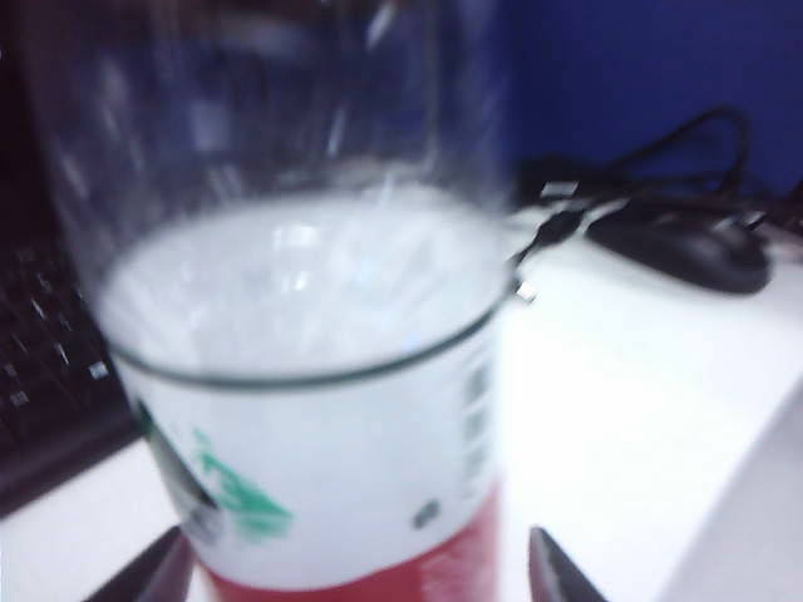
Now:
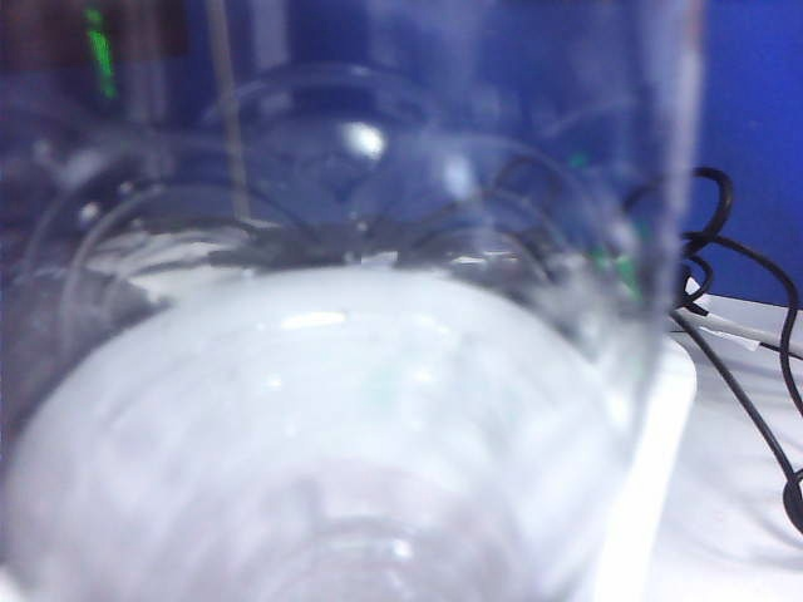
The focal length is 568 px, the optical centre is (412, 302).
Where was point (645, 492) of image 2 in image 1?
[774, 389]
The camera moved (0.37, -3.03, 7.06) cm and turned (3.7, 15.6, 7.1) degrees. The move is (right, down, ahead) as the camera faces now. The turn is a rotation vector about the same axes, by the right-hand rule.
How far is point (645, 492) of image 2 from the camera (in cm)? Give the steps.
Same point in image 1: (774, 389)
Lens distortion: small
Corrected for the turn = (774, 389) rotated by (-3.7, -15.6, -7.1) degrees = (596, 383)
Shift in y = 383 - 492 = -109 px
Pixels from centre = 383 - 302 = 81 px
Depth = (focal length * move down - pixels from centre * move ahead) / shift = (568 * (-3.03) - 81 * 7.06) / (-109) = (-1721.04 - 571.86) / (-109) = -2292.9 / (-109) = 21.0 cm
